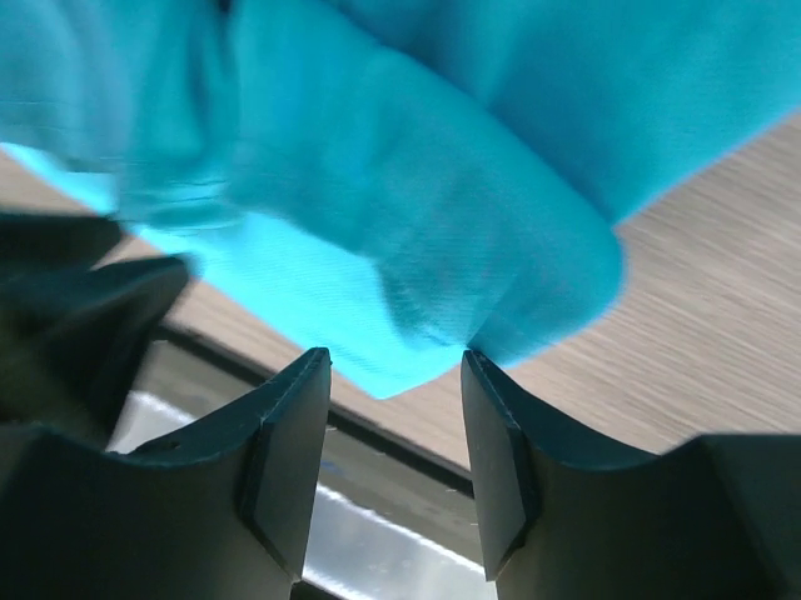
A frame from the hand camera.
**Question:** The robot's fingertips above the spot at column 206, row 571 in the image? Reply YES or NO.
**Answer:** YES

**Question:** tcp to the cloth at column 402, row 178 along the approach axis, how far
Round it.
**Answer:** 2 centimeters

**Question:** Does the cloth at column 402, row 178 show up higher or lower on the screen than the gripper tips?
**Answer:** higher

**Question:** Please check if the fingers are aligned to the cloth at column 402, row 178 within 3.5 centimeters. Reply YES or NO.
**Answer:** NO

